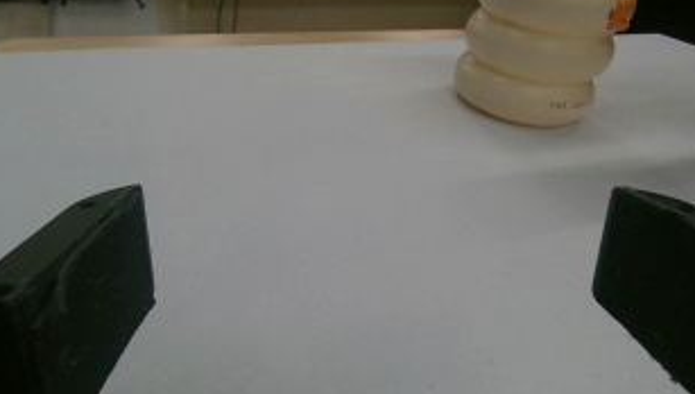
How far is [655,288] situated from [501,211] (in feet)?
0.587

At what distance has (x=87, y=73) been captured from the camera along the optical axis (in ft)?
1.116

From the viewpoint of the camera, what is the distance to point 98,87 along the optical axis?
32.4cm

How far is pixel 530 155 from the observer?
324 millimetres

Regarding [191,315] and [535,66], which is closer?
[191,315]

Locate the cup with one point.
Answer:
(539,39)

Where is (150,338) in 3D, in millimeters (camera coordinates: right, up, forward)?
(-68, -49, 164)

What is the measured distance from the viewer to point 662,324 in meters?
0.086

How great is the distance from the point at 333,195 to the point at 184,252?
0.273 feet

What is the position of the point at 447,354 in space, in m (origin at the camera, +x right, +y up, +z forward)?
(0.036, -0.057, 0.178)

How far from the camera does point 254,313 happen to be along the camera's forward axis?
0.181 meters

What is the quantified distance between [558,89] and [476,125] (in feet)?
0.192

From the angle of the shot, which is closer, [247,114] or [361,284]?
[361,284]

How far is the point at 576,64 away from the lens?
13.03 inches

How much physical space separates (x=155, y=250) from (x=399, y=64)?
0.306 m

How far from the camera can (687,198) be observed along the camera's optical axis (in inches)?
11.94

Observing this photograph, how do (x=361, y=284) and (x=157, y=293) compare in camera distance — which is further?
(x=361, y=284)

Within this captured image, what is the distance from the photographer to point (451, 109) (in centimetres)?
37.0
